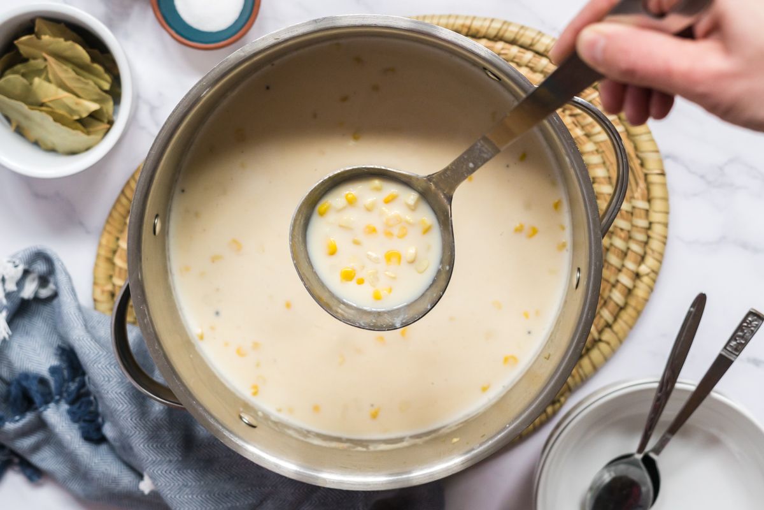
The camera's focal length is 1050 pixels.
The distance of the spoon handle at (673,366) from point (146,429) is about 13 inches.
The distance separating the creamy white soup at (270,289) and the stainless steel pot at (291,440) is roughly 4 inches.
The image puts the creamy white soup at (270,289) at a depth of 25 inches.
